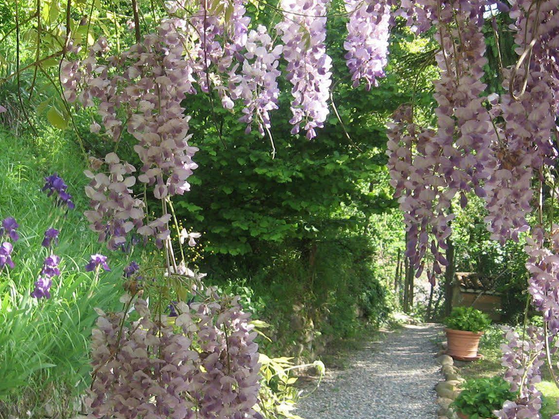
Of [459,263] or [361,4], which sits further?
[459,263]

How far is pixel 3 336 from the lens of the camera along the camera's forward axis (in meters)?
3.12

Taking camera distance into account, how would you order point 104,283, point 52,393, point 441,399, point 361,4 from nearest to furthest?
point 361,4, point 52,393, point 104,283, point 441,399

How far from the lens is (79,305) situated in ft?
12.1

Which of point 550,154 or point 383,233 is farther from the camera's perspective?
point 383,233

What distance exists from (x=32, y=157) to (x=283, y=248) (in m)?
2.52

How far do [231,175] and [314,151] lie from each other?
0.65 meters

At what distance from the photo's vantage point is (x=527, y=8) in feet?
5.08

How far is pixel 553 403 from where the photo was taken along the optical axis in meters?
6.37

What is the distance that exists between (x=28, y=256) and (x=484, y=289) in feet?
33.2

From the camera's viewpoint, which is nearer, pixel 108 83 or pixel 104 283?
pixel 108 83

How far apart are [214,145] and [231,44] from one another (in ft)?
10.2

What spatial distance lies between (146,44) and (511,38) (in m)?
3.65

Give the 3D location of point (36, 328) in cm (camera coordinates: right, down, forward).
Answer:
(-110, 54, 331)

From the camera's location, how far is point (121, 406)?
122 cm

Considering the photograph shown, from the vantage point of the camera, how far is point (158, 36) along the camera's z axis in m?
1.14

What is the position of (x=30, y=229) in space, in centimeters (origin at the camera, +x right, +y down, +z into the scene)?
(-150, 12, 444)

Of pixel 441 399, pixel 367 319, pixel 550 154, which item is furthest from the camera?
pixel 367 319

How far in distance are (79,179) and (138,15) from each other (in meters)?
4.90

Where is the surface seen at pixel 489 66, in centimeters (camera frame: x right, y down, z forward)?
(127, -86, 481)

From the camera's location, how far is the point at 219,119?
209 inches

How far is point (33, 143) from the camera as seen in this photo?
5.70 metres

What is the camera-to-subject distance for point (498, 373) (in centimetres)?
740
